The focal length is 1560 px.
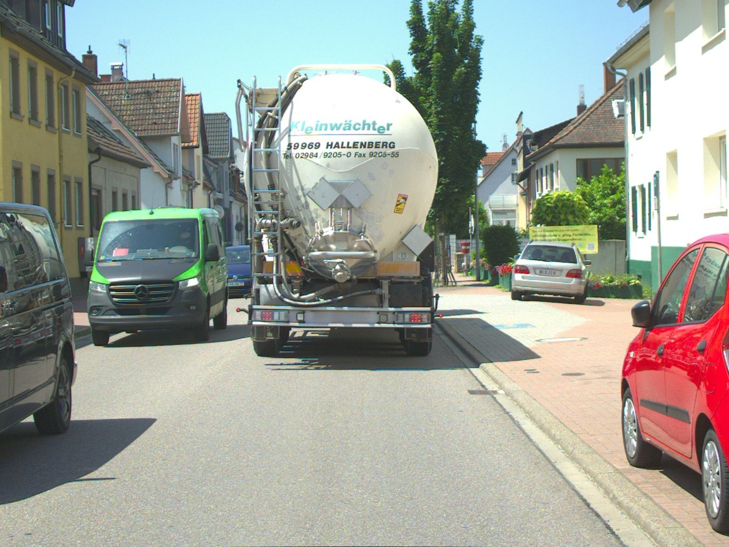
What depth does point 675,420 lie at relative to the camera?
8.76m

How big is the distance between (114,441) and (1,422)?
2199 mm

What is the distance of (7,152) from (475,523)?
30.4 m

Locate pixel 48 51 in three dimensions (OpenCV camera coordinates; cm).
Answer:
(-825, -575, 4071)

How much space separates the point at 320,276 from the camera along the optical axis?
1981 centimetres

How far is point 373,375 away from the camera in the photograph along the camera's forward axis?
1883 cm

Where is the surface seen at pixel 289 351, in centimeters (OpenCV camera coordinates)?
(-104, 107, 2153)

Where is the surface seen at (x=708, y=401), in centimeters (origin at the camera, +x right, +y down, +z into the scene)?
(179, 66, 813)

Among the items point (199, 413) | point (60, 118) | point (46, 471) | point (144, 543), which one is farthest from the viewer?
point (60, 118)

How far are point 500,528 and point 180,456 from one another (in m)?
3.54

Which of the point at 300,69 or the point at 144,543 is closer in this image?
the point at 144,543

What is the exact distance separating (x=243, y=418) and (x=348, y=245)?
17.6ft

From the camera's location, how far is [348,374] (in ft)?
63.0

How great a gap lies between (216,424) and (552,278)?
24563 mm

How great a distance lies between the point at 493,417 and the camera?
14.3m

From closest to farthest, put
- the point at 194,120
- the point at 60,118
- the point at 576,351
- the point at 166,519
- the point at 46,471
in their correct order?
the point at 166,519 < the point at 46,471 < the point at 576,351 < the point at 60,118 < the point at 194,120

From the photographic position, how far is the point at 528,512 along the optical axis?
9201 mm

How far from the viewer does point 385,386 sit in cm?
1745

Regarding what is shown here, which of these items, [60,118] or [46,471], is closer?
[46,471]

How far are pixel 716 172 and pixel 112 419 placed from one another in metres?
15.3

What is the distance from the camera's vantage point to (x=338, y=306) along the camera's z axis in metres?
19.2

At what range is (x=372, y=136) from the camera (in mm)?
19176

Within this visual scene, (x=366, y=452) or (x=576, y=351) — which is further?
(x=576, y=351)
